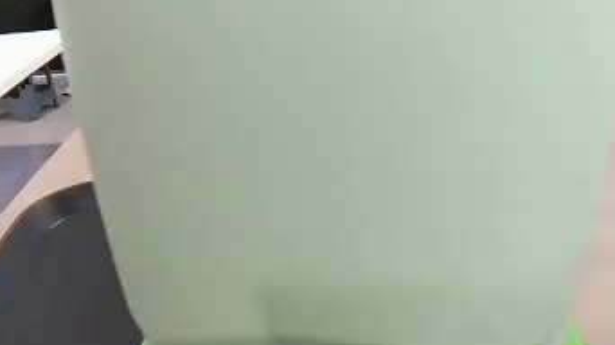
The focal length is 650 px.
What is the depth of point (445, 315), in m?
0.07
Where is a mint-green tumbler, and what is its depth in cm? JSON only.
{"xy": [349, 123], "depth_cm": 6.3}
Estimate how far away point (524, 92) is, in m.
0.07
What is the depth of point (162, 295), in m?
0.08
